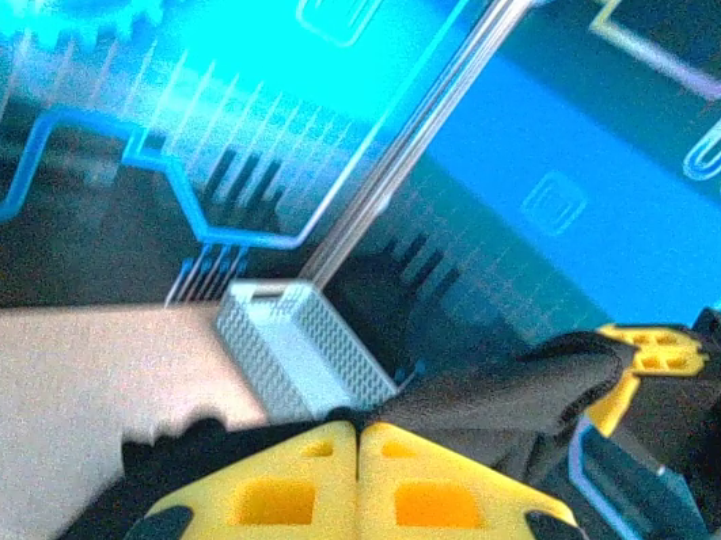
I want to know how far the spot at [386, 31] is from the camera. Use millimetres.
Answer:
724 mm.
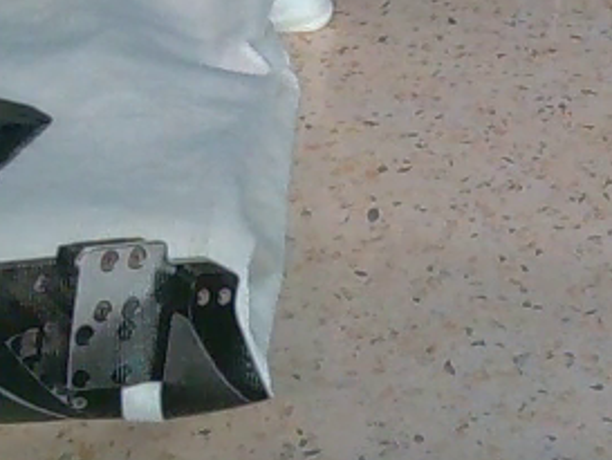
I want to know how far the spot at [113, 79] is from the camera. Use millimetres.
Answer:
225 mm.
